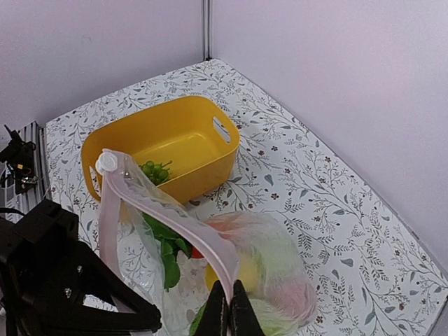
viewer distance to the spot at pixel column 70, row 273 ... 12.4 centimetres.
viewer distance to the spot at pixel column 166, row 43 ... 79.6 centimetres.
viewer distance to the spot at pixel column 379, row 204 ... 50.4 centimetres.
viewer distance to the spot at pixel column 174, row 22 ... 75.1 centimetres.
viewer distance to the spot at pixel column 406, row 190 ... 45.5 centimetres.
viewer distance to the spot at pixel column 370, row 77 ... 42.6 centimetres.
